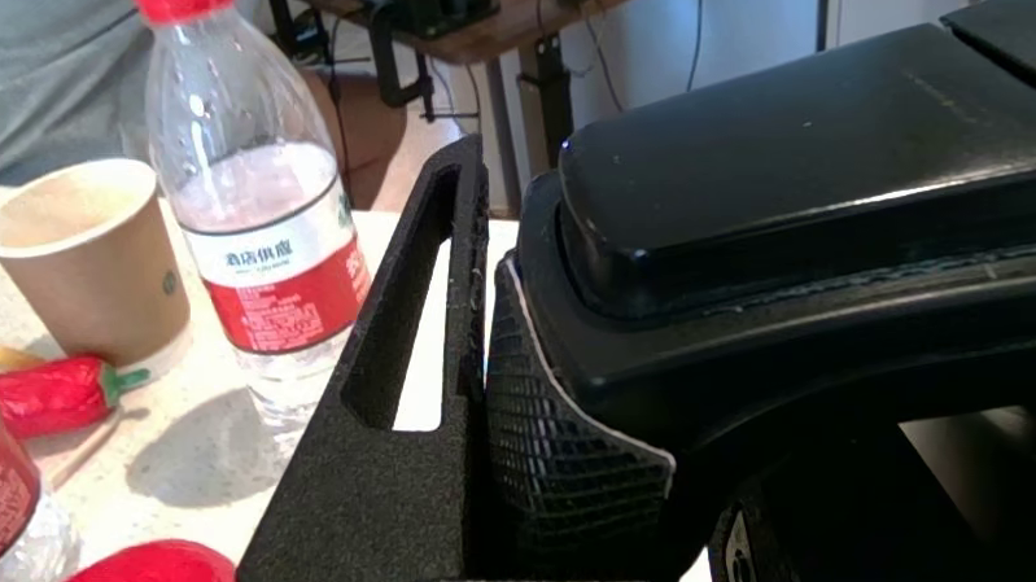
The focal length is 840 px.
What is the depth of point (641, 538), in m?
0.08
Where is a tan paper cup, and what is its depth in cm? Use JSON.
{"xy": [87, 257], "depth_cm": 37.1}
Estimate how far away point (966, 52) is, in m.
0.08
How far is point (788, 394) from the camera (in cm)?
6.9
